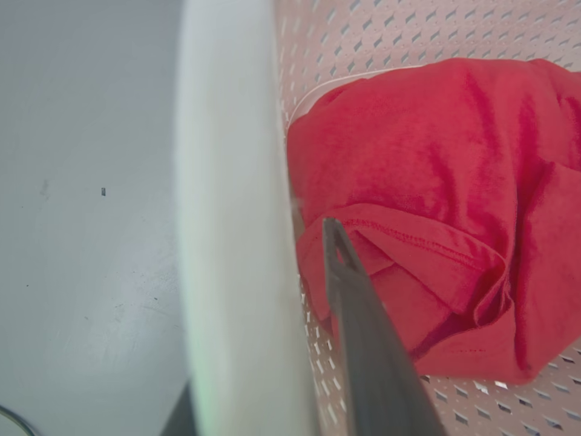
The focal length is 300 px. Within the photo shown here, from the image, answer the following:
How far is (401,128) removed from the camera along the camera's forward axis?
0.689ft

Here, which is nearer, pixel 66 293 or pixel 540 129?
pixel 540 129

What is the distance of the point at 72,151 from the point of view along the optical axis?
0.361 metres

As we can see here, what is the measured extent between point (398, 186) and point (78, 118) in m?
0.380

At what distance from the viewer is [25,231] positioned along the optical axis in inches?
14.08

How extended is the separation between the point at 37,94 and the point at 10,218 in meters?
0.155

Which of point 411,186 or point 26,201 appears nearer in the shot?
point 411,186

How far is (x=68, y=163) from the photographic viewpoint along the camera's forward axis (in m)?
0.361

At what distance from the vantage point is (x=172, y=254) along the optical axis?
0.359 m

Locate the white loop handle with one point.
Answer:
[223, 181]

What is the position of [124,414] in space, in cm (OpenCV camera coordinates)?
(-19.4, 23.0, 35.7)

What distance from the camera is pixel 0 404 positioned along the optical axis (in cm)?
35.7

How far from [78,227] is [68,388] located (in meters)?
0.191

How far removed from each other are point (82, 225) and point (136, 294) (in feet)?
0.334

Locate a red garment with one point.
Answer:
(471, 200)

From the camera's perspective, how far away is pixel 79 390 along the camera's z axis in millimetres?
362

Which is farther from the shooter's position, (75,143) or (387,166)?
(75,143)

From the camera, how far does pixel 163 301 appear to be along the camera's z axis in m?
0.367

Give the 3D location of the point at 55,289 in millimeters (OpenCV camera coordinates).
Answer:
(-273, 84, 360)
